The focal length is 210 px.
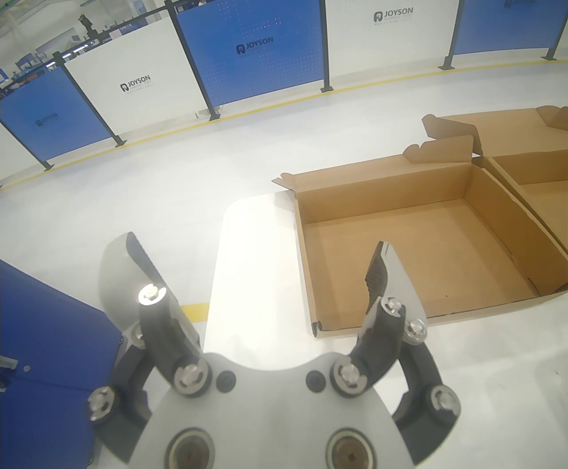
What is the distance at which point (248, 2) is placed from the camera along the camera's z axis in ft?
6.68

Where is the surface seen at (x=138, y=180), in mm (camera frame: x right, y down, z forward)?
(-1511, -588, 2282)

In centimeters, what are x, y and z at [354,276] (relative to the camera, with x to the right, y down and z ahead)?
(12.3, 6.6, 32.8)

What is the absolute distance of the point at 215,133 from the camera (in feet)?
8.64

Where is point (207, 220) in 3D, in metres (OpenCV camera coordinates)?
(-0.521, -0.102, 1.627)

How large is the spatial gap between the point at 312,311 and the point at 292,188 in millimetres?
231

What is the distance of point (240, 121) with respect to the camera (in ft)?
8.84

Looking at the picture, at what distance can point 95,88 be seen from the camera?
2622mm

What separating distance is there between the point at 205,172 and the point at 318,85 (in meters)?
1.96

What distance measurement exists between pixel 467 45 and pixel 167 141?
3.95m

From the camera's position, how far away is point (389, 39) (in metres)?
2.30

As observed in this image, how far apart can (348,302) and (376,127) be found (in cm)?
212.6

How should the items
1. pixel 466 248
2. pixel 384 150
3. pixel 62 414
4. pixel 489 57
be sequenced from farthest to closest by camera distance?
pixel 489 57 > pixel 384 150 > pixel 62 414 > pixel 466 248

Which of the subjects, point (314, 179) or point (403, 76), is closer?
point (314, 179)

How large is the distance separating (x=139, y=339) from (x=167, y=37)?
3.41m

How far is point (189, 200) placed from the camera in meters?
1.83

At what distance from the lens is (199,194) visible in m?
1.86

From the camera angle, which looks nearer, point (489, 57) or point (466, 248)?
point (466, 248)

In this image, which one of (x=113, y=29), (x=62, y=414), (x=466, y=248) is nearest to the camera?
(x=466, y=248)

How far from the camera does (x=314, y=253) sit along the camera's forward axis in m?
0.37

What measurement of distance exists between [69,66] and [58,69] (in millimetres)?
138

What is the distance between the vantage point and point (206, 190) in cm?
188.6

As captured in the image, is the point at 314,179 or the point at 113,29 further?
the point at 113,29
